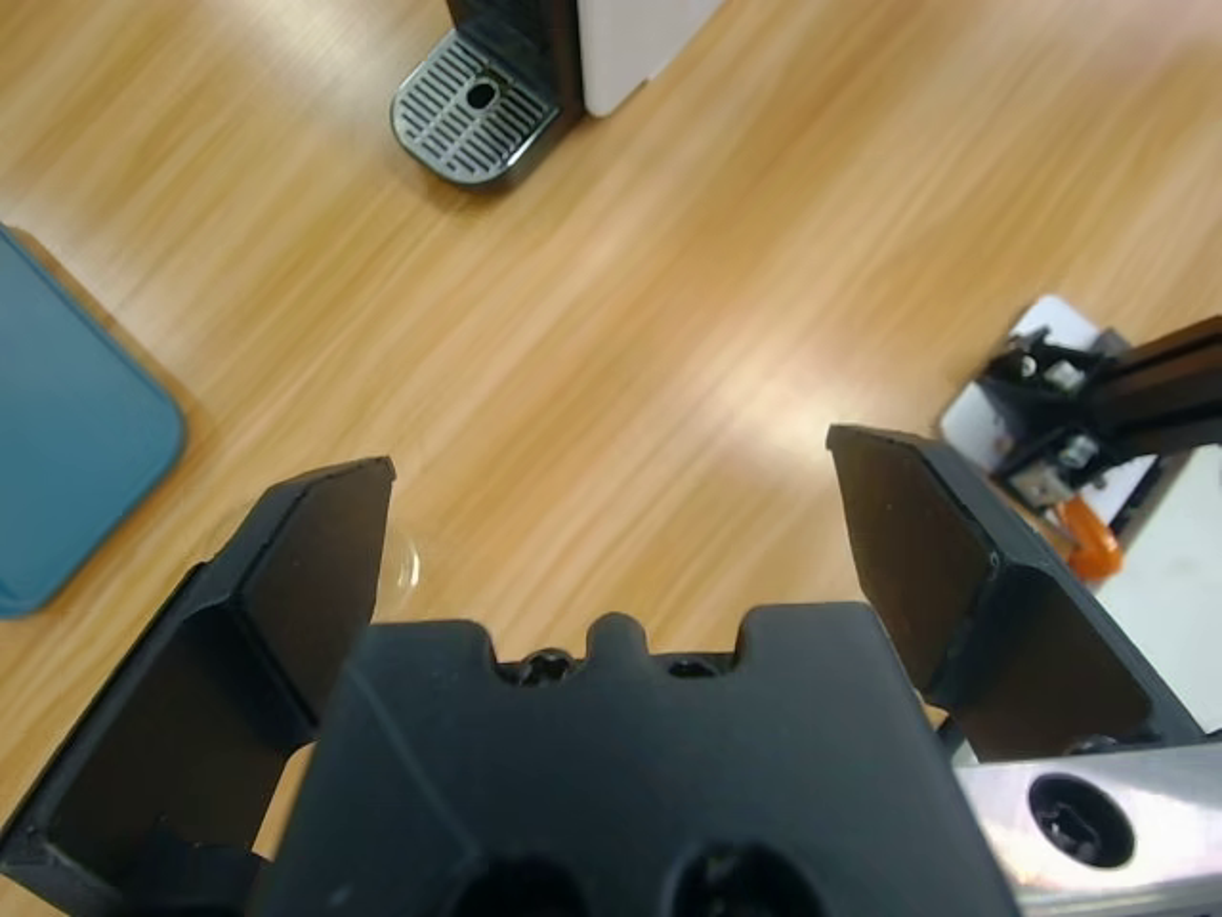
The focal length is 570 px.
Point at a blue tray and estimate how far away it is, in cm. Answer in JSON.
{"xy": [90, 430], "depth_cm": 33.4}
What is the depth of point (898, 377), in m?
0.338
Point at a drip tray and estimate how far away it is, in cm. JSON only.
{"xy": [464, 115], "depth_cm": 32.4}
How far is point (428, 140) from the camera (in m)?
0.323
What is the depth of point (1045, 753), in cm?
7.2
